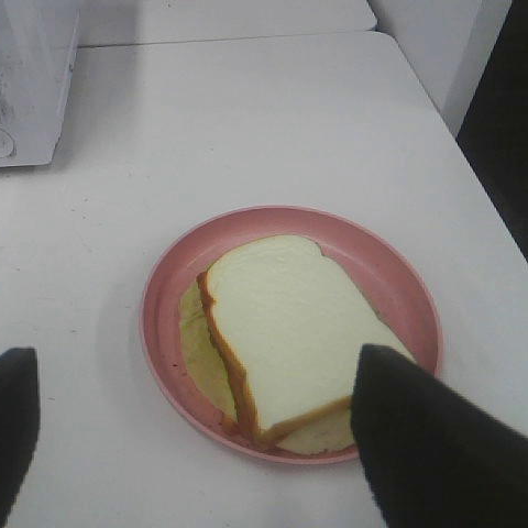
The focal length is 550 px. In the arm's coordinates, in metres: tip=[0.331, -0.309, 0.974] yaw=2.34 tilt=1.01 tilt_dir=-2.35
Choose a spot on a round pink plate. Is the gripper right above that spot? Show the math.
Round pink plate: pixel (160, 300)
Going straight down, the gripper lands: below the picture
Error right in the picture ~ -0.029 m
Error up in the picture ~ 0.166 m
Picture right, in the arm's axes = (cos(yaw), sin(yaw)) = (cos(2.34), sin(2.34)) = (-0.696, 0.718)
Picture up, in the arm's axes = (-sin(yaw), cos(yaw)) = (-0.718, -0.696)
Move = error right * picture right + error up * picture up = -0.029 * (-0.696, 0.718) + 0.166 * (-0.718, -0.696) = (-0.099, -0.136) m
Target = tip + move = (0.331, -0.309) + (-0.099, -0.136) = (0.232, -0.445) m
Distance to move = sqrt((-0.099)**2 + (-0.136)**2) = 0.168 m
Lined up (within 0.02 m)? 0.168 >= 0.02, so no
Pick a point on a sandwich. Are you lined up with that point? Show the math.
Sandwich: pixel (284, 331)
Going straight down, the gripper lands: below the picture
Error right in the picture ~ 0.055 m
Error up in the picture ~ 0.118 m
Picture right, in the arm's axes = (cos(yaw), sin(yaw)) = (cos(2.34), sin(2.34)) = (-0.696, 0.718)
Picture up, in the arm's axes = (-sin(yaw), cos(yaw)) = (-0.718, -0.696)
Move = error right * picture right + error up * picture up = 0.055 * (-0.696, 0.718) + 0.118 * (-0.718, -0.696) = (-0.123, -0.043) m
Target = tip + move = (0.331, -0.309) + (-0.123, -0.043) = (0.208, -0.352) m
Distance to move = sqrt((-0.123)**2 + (-0.043)**2) = 0.130 m
Lined up (within 0.02 m)? 0.130 >= 0.02, so no
